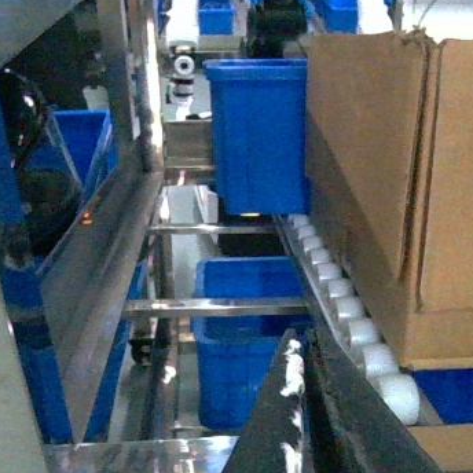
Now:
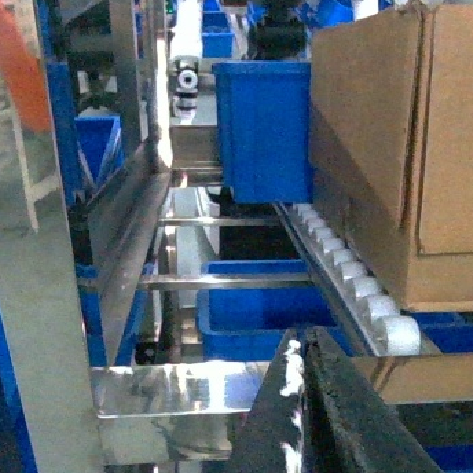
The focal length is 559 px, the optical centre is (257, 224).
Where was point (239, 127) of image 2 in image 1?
[232, 134]
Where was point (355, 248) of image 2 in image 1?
[352, 280]
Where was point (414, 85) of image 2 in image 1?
[417, 127]
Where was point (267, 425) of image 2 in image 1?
on the gripper
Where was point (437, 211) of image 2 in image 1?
[441, 264]
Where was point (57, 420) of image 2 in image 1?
out of view
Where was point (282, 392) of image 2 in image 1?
on the gripper
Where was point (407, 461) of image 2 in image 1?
on the gripper
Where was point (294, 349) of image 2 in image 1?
on the gripper
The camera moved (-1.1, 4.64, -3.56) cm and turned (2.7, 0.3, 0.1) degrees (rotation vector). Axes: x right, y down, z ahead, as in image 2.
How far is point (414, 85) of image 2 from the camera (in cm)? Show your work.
Same point in image 1: (417, 127)
Lens distortion: small
With the camera's turn undone = (417, 127) rotated by (-2.7, -0.3, -0.1) degrees = (413, 154)
Disparity in y = 154 - 85 = 69 px
Pixels from centre = 154 - 224 = -70 px
Depth = (focal length * move down - pixels from centre * move ahead) / disparity = (559 * 4.64 - (-70) * (-3.56)) / 69 = (2593.76 - 249.2) / 69 = 2344.56 / 69 = 34.0 cm
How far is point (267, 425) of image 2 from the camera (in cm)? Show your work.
Same point in image 1: it moves with the camera, so can't triangulate
Estimated depth: about 7.3 cm
